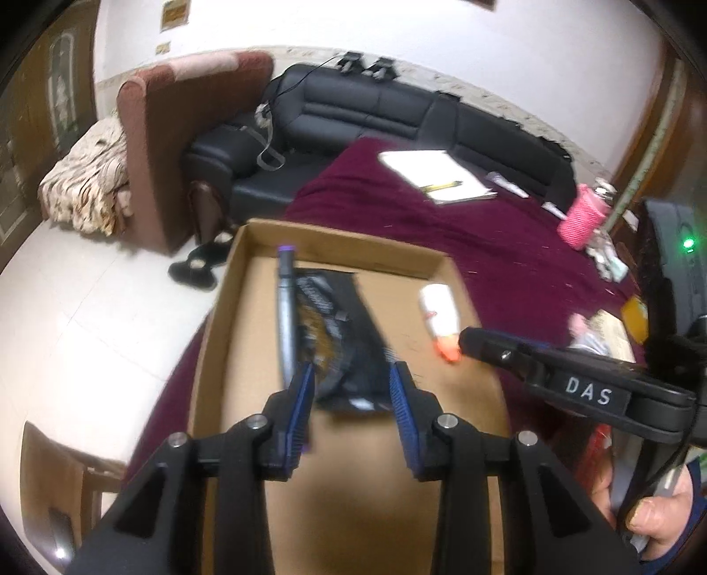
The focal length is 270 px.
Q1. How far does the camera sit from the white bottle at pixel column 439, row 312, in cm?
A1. Approx. 23.3 cm

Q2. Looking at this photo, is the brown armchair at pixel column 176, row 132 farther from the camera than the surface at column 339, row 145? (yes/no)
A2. No

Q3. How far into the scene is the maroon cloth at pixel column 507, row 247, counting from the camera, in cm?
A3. Approx. 38.5 cm

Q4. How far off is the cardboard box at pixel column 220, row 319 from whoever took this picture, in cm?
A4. Approx. 17.3 cm

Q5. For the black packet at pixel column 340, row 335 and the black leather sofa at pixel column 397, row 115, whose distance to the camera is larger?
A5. The black leather sofa

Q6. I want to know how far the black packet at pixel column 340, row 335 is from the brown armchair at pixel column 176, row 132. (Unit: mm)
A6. Approx. 1176 mm

